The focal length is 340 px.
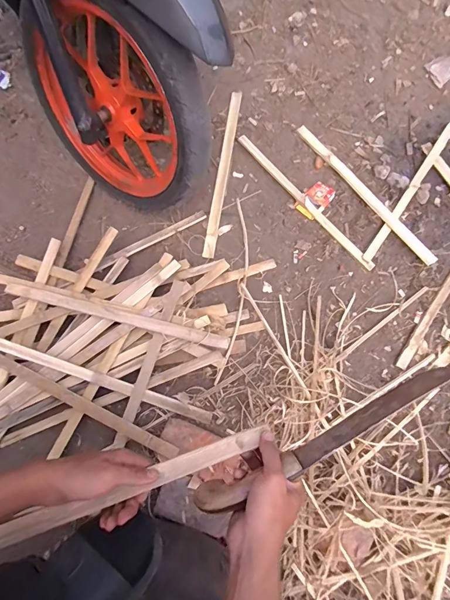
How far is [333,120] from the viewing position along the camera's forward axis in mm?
1018

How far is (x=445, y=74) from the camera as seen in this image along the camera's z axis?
107.2 centimetres

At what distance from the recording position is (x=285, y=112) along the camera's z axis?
1.025 meters

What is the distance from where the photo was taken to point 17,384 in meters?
0.776

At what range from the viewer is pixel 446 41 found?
3.676 feet

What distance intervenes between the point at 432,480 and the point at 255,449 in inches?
20.19

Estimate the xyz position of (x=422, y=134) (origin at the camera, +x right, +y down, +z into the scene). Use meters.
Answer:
(0.581, -0.488, 1.006)

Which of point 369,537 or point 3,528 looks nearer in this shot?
point 3,528

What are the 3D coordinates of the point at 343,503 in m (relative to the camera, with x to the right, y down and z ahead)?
(0.228, 0.394, 0.661)

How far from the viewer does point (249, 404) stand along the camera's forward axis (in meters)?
0.775

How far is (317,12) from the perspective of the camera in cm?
115.3

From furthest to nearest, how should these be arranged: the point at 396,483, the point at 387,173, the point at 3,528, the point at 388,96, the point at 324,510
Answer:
the point at 388,96 → the point at 387,173 → the point at 396,483 → the point at 324,510 → the point at 3,528

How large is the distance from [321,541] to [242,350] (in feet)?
1.323

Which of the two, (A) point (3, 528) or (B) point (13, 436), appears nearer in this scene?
(A) point (3, 528)

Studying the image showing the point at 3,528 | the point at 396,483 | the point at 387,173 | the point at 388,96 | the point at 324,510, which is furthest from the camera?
the point at 388,96

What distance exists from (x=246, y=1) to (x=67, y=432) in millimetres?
1420

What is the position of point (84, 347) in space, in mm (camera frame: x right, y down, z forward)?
(-324, 110, 786)

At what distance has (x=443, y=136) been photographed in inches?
38.79

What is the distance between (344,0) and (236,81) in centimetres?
54.8

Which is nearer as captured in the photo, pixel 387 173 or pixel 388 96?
pixel 387 173

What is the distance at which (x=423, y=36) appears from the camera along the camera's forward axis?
44.47 inches

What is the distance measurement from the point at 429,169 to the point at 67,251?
3.291 ft

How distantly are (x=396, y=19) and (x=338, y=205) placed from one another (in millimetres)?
786
